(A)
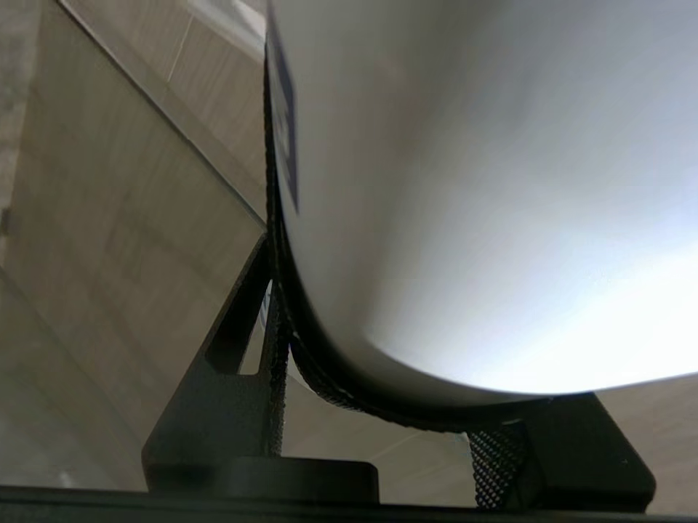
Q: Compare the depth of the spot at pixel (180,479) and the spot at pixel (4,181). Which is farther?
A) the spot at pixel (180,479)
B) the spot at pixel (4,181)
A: B) the spot at pixel (4,181)
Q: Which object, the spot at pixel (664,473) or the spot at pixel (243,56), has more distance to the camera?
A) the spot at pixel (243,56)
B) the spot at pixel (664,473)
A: A) the spot at pixel (243,56)
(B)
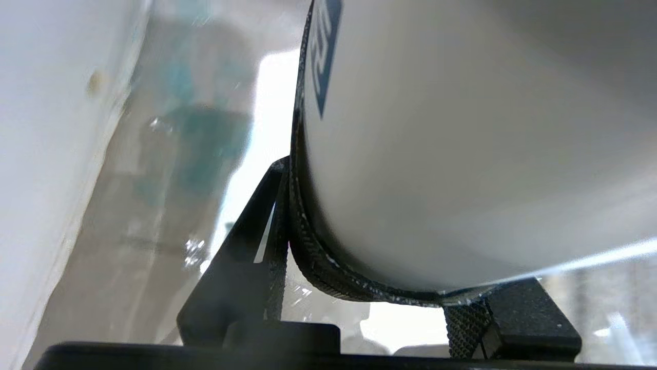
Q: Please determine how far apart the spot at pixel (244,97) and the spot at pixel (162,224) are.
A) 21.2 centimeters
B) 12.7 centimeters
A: B) 12.7 centimeters
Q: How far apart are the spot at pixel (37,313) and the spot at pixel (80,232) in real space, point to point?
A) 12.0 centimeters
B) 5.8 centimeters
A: B) 5.8 centimeters
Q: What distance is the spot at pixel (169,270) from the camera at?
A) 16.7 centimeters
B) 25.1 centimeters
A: B) 25.1 centimeters
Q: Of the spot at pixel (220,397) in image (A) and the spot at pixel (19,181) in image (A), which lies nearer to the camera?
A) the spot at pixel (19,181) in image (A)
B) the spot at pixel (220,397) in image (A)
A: B) the spot at pixel (220,397) in image (A)
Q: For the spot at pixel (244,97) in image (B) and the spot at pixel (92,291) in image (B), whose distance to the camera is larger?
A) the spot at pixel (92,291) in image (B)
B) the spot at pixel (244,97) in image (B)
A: B) the spot at pixel (244,97) in image (B)
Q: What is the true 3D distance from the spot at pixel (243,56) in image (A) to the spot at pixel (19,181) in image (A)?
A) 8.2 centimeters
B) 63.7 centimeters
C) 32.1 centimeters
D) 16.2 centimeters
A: B) 63.7 centimeters
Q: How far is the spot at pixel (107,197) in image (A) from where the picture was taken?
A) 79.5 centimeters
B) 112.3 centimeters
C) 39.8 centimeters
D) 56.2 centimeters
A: A) 79.5 centimeters
